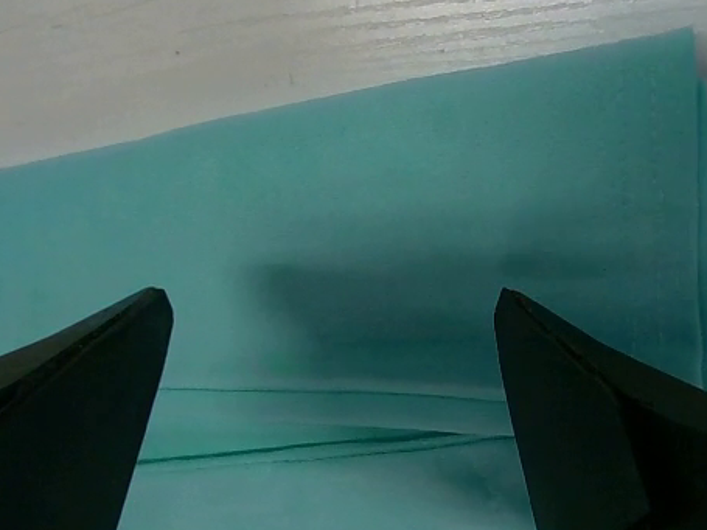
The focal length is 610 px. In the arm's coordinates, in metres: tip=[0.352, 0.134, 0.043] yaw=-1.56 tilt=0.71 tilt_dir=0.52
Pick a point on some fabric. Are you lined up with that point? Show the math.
Fabric: at (334, 241)
Where the gripper would land if lowered straight down: (372, 270)
Error right in the picture ≈ -0.011 m
Error up in the picture ≈ 0.007 m
Picture right, in the arm's axes = (cos(yaw), sin(yaw)) = (cos(-1.56), sin(-1.56)) = (0.011, -1.000)
Picture up, in the arm's axes = (-sin(yaw), cos(yaw)) = (1.000, 0.011)
Move = error right * picture right + error up * picture up = -0.011 * (0.011, -1.000) + 0.007 * (1.000, 0.011) = (0.007, 0.011) m
Goal = tip + move = (0.352, 0.134) + (0.007, 0.011) = (0.359, 0.145) m
Distance to move = sqrt(0.007^2 + 0.011^2) = 0.013 m
Lined up (within 0.02 m)? 0.013 < 0.02, so yes
